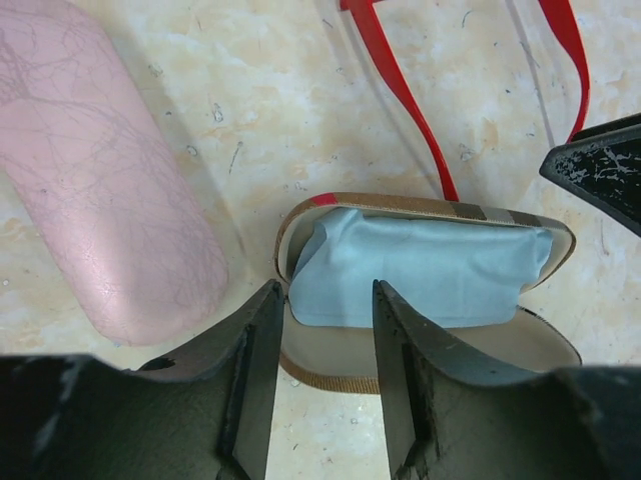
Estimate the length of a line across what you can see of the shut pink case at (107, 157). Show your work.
Physical span ≈ 5.8 cm
Edge pixels: (24, 203), (157, 130)
Apparent span = √((157 - 24)² + (203 - 130)²) = 152 px
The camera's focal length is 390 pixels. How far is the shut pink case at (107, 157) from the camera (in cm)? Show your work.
Distance from the camera = focal length · physical span / apparent span = 390 · 5.8 / 152 = 14.9 cm
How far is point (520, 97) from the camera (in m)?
0.272
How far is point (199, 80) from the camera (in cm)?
20.9
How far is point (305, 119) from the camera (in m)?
0.223
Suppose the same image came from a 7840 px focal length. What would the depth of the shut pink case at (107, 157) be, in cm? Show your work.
Distance from the camera = focal length · physical span / apparent span = 7840 · 5.8 / 152 = 299.2 cm
